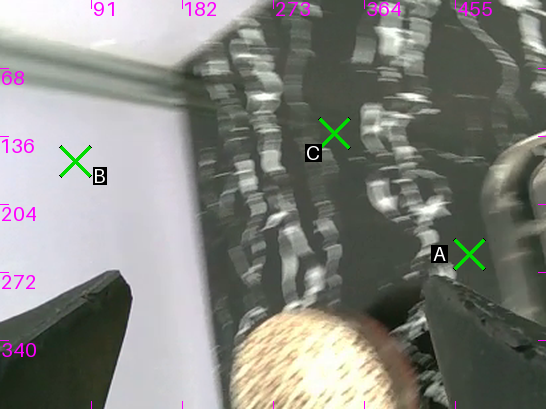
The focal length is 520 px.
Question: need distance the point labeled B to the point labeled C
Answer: About 9 inches.

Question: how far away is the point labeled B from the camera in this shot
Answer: About 18 inches.

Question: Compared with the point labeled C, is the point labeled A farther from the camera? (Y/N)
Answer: N.

